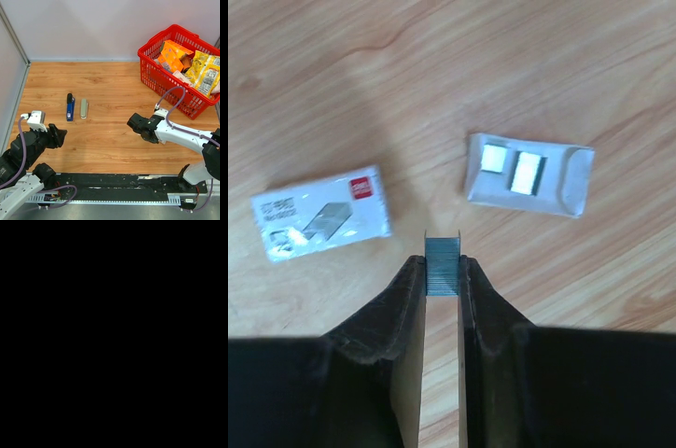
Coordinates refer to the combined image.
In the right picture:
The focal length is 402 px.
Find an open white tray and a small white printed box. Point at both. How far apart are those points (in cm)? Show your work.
Open white tray: at (529, 174), depth ≈ 17.3 cm
Small white printed box: at (320, 215), depth ≈ 16.8 cm
Offset in the image plane ≈ 9.0 cm
Depth offset = 17.3 - 16.8 = 0.5 cm
Distance = √(offset in the image plane² + depth offset²) = √(9.0² + 0.5²) = 9.0 cm
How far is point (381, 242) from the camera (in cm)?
19.3
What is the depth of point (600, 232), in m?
0.20
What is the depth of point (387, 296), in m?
0.10
